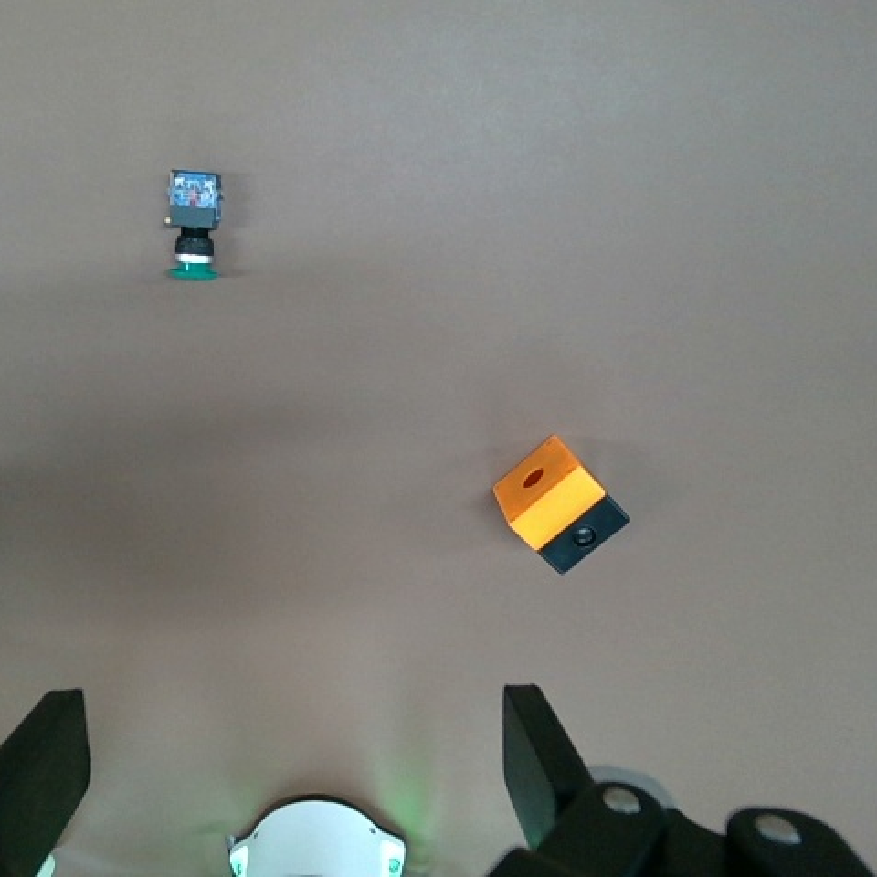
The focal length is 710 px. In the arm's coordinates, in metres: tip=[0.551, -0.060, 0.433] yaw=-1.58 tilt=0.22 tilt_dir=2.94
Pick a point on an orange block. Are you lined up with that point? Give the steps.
Orange block: pixel (550, 488)
Where the gripper would land: (346, 337)
Gap right in the picture ~ 0.159 m
Gap up in the picture ~ -0.104 m
Picture right, in the arm's axes = (cos(yaw), sin(yaw)) = (cos(-1.58), sin(-1.58)) = (-0.009, -1.000)
Picture up, in the arm's axes = (-sin(yaw), cos(yaw)) = (1.000, -0.009)
Move = gap right * picture right + gap up * picture up = 0.159 * (-0.009, -1.000) + (-0.104) * (1.000, -0.009) = (-0.105, -0.158) m
Goal = tip + move = (0.551, -0.060) + (-0.105, -0.158) = (0.446, -0.218) m
Distance to move = sqrt((-0.105)**2 + (-0.158)**2) = 0.190 m
Lined up (within 0.02 m)? 0.190 >= 0.02, so no
